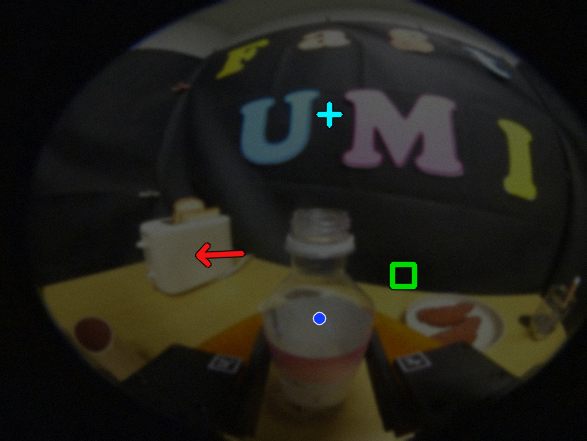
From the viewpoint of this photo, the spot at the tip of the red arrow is 398 millimeters away.
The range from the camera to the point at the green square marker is 479 millimeters.
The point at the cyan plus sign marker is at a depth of 528 millimeters.
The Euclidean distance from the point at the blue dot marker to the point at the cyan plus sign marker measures 622 millimeters.
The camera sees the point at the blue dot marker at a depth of 82 millimeters.
